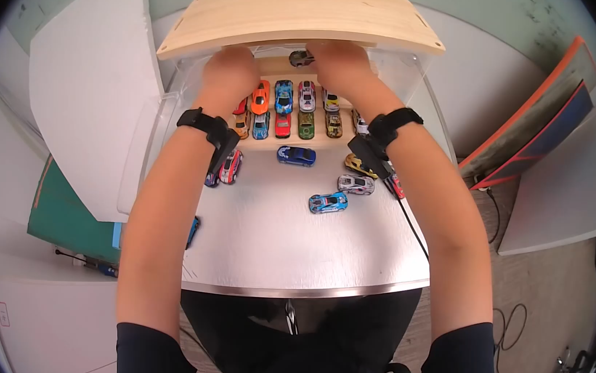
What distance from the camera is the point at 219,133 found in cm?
26.4

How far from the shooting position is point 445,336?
0.148 metres

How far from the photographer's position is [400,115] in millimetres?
225

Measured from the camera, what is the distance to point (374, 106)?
241mm

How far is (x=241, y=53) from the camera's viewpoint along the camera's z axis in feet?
0.941

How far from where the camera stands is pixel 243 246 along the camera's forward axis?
396mm

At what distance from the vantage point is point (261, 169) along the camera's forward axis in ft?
1.319

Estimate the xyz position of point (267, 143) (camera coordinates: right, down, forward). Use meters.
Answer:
(-0.056, -0.079, 0.407)

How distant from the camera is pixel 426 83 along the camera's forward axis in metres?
0.475

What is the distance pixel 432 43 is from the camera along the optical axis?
179mm
